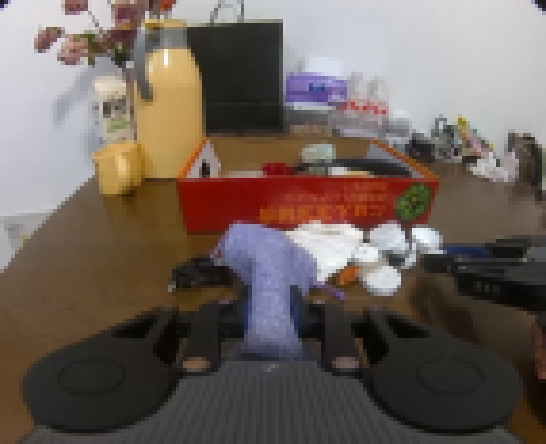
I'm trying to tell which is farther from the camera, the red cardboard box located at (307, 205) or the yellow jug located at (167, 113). The yellow jug.
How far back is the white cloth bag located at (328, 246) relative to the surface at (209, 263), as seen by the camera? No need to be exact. 4 cm.
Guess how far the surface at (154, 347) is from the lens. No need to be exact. 6 cm.
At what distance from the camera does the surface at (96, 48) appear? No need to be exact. 37 cm.
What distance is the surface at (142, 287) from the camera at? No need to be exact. 22 cm.
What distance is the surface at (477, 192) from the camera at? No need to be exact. 47 cm.
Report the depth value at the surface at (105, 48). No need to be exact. 39 cm.
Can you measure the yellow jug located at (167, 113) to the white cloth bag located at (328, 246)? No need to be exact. 35 cm.
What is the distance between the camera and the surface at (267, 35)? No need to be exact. 46 cm.
